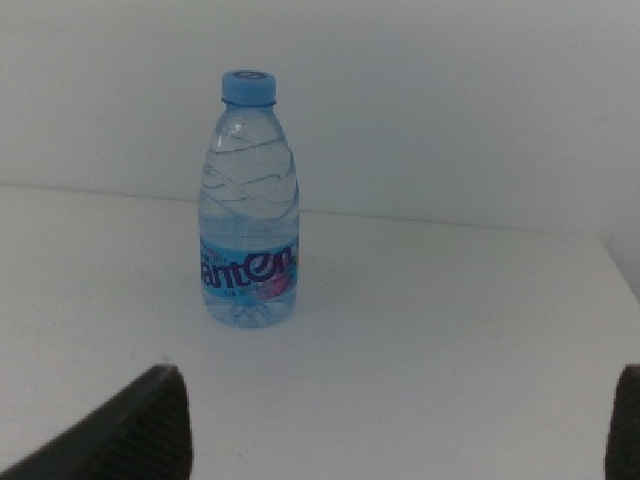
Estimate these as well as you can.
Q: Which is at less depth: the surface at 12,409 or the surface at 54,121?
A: The surface at 12,409.
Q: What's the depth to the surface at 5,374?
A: 41.1 cm.
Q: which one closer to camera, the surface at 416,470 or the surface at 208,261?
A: The surface at 416,470.
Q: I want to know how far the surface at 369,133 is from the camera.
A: 61.2 cm.
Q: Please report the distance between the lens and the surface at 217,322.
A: 47.4 cm.
